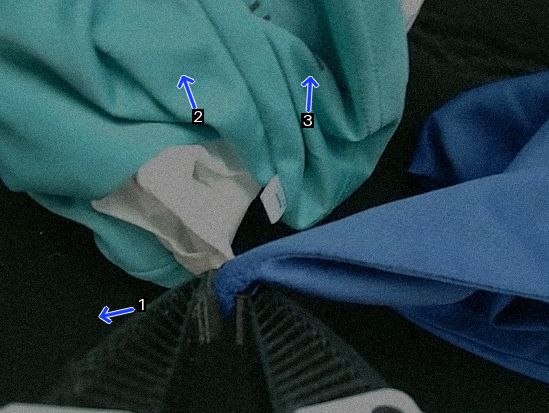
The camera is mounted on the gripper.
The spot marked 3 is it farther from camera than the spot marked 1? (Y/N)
N
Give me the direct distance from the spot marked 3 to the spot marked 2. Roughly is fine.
5 centimetres
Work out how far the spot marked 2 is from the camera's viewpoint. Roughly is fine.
15 centimetres
